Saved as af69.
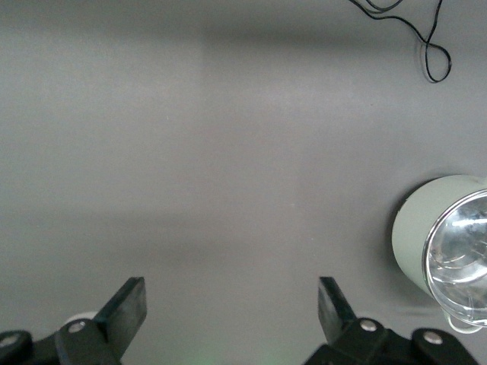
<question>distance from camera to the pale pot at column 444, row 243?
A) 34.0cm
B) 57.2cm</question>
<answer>B</answer>
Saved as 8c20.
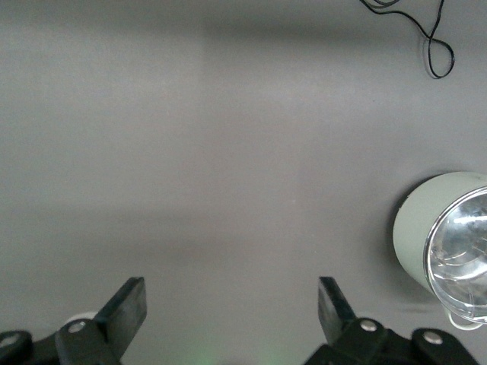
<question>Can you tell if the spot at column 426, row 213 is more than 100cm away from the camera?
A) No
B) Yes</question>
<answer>A</answer>
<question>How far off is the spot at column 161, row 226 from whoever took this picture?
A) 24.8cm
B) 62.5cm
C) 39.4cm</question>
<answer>B</answer>
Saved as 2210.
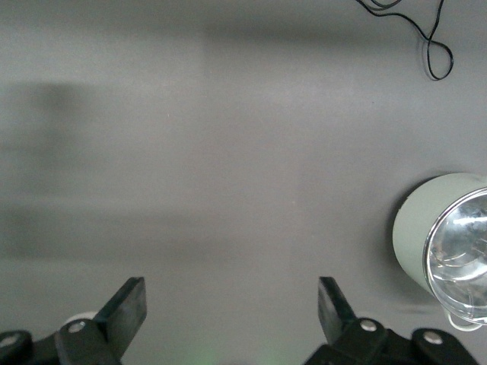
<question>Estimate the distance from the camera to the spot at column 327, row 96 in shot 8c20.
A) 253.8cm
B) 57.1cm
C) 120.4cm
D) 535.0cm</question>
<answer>B</answer>
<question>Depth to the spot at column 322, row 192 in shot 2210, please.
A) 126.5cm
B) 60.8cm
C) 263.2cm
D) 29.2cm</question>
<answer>B</answer>
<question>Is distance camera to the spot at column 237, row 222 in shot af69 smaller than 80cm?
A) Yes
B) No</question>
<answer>A</answer>
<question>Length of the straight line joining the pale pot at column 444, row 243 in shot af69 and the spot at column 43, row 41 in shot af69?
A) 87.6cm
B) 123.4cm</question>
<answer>A</answer>
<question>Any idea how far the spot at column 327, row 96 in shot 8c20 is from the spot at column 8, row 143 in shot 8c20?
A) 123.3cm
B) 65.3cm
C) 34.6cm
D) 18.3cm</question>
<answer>B</answer>
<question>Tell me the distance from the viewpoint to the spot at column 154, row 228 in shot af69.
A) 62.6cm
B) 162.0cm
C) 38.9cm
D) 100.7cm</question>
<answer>A</answer>
